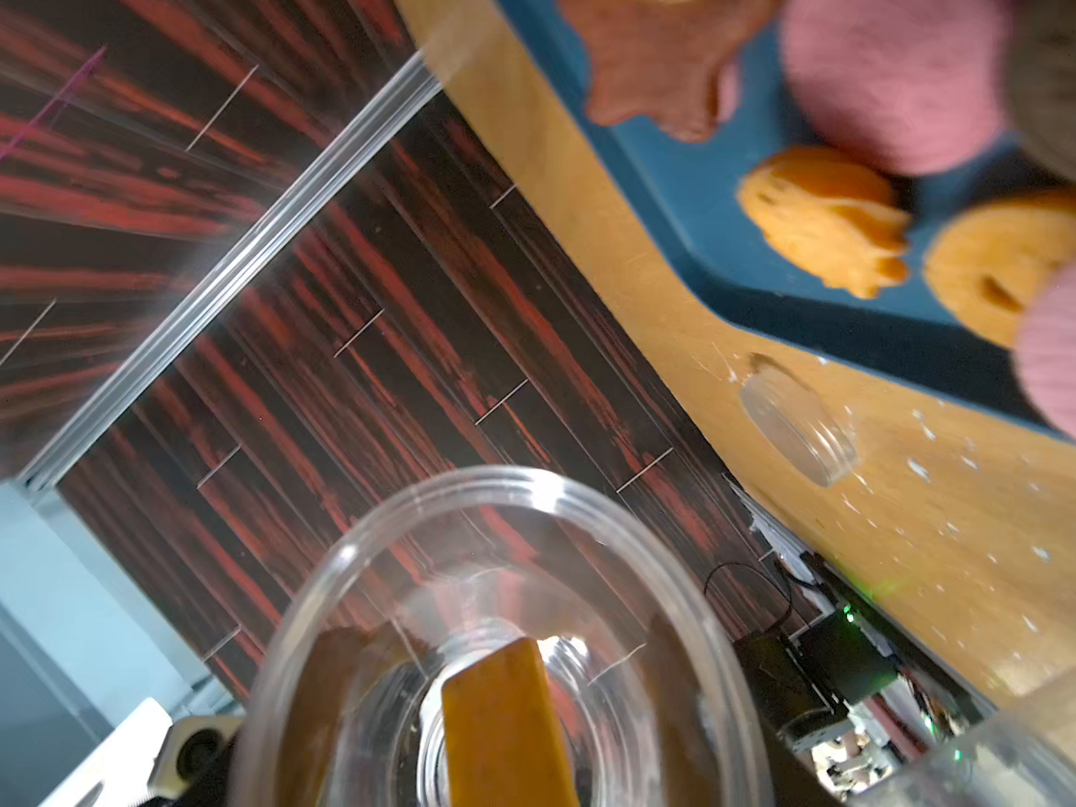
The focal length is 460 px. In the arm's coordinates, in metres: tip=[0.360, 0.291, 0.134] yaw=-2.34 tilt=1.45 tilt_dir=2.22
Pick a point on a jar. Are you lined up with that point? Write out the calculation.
Jar: at (501, 480)
Spot straight below the gripper: (1050, 261)
Offset right in the picture ≈ -0.031 m
Offset up in the picture ≈ 0.009 m (measured parallel to the ground, though from here the point appears below the landing spot)
Picture right, in the arm's axes = (cos(yaw), sin(yaw)) = (cos(-2.34), sin(-2.34)) = (-0.696, -0.718)
Picture up, in the arm's axes = (-sin(yaw), cos(yaw)) = (0.718, -0.696)
Move = offset right × picture right + offset up × picture up = -0.031 × (-0.696, -0.718) + 0.009 × (0.718, -0.696) = (0.028, 0.016) m
Goal = tip + move = (0.360, 0.291) + (0.028, 0.016) = (0.388, 0.307) m
Distance to move = √(0.028² + 0.016²) = 0.032 m
Lined up (within 0.02 m)? 0.032 ≥ 0.02, so no
